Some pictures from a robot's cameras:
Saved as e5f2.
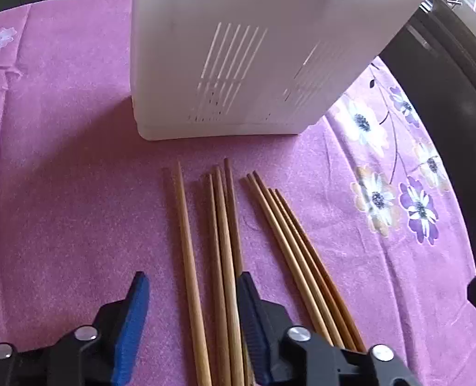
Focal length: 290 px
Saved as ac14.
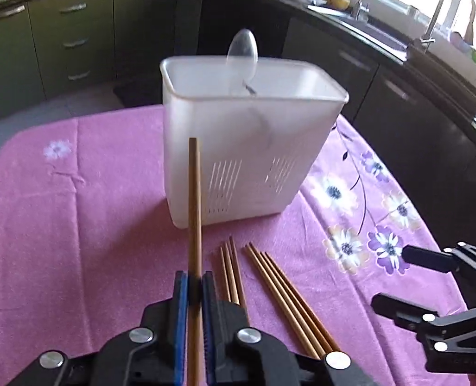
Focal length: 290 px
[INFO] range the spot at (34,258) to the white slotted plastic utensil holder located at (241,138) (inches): 9.0
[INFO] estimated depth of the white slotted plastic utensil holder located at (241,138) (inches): 8.2
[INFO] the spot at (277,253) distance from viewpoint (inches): 11.6
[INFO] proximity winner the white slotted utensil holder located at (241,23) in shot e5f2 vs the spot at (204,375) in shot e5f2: white slotted utensil holder located at (241,23) in shot e5f2
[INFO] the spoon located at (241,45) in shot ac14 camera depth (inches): 8.5
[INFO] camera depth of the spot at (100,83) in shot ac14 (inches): 61.4
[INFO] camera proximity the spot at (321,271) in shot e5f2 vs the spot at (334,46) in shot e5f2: spot at (334,46) in shot e5f2
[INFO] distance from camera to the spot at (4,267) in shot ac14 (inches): 8.2
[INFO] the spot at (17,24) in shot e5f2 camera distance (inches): 7.4
